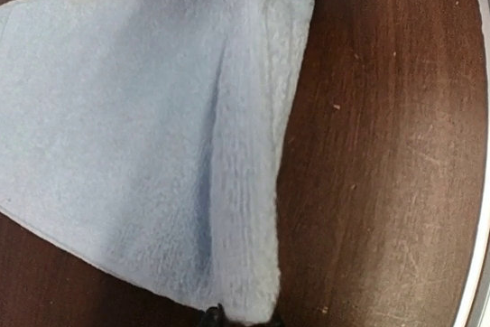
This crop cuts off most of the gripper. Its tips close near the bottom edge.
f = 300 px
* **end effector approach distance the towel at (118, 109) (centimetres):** 8
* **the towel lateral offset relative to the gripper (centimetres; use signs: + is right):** -6
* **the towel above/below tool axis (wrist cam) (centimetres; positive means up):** +5
